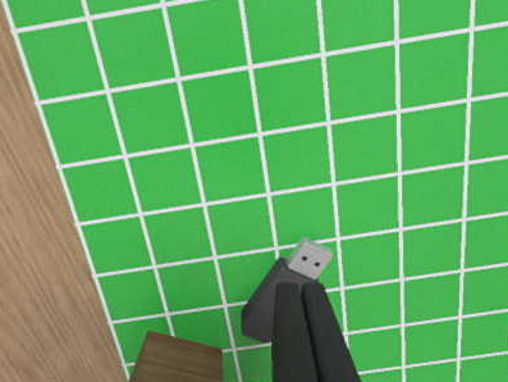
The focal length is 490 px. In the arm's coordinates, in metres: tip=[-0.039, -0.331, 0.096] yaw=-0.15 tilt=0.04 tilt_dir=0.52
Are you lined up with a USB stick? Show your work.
USB stick: pixel (283, 269)
Where the gripper would land: (273, 217)
Error right in the picture ≈ 0.004 m
Error up in the picture ≈ -0.017 m
Picture right, in the arm's axes = (cos(yaw), sin(yaw)) = (cos(-0.15), sin(-0.15)) = (0.989, -0.149)
Picture up, in the arm's axes = (-sin(yaw), cos(yaw)) = (0.149, 0.989)
Move = error right × picture right + error up × picture up = 0.004 × (0.989, -0.149) + (-0.017) × (0.149, 0.989) = (0.001, -0.017) m
Target = tip + move = (-0.039, -0.331) + (0.001, -0.017) = (-0.038, -0.348) m
Distance to move = √(0.001² + (-0.017)²) = 0.017 m
Lined up (within 0.02 m)? 0.017 < 0.02, so yes
